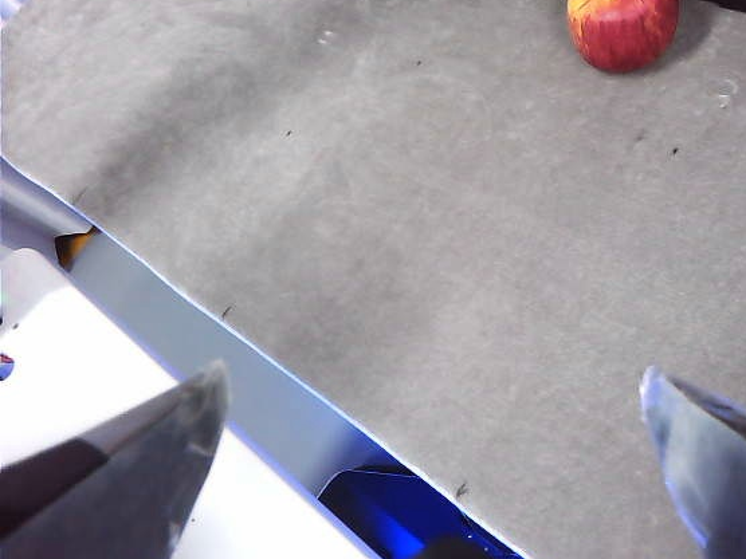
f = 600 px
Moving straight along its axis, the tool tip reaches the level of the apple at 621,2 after 286 millimeters.
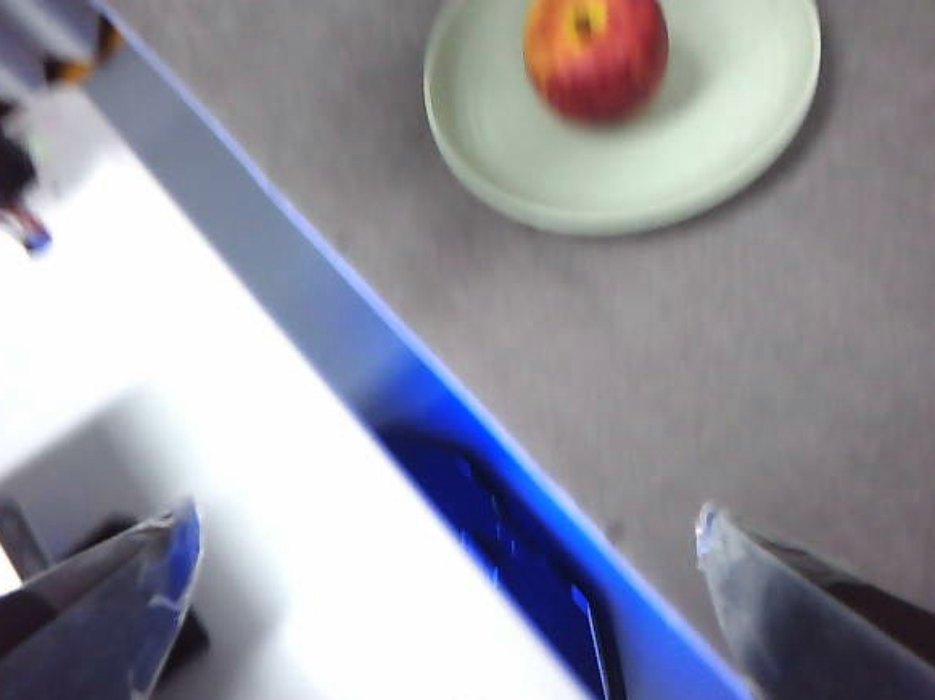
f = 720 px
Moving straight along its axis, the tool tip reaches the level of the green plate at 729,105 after 281 millimeters.
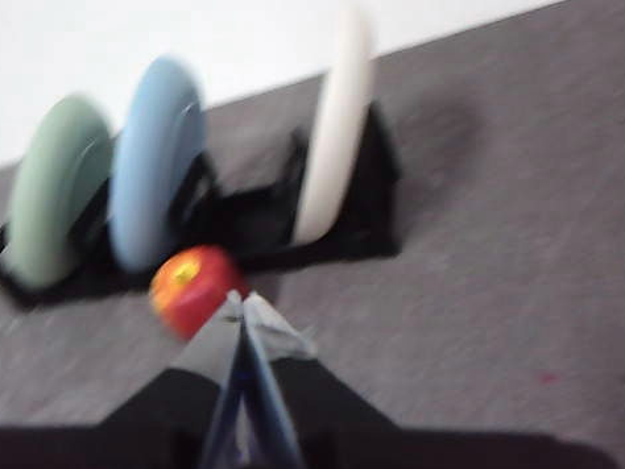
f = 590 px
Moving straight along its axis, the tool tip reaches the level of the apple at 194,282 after 264 millimeters.
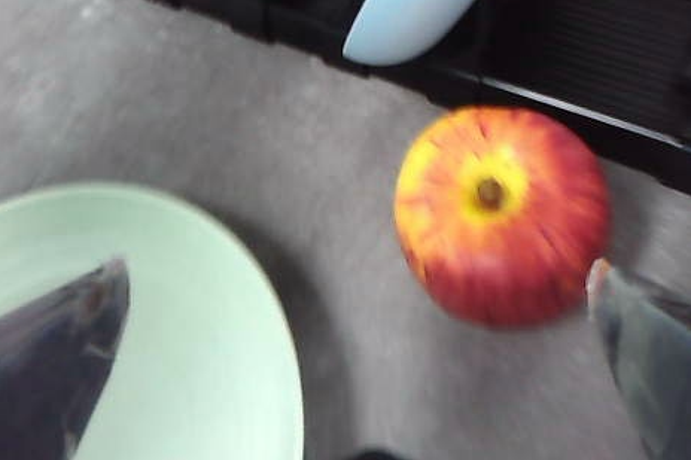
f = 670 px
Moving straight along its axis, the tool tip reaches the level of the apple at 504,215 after 63 millimeters.
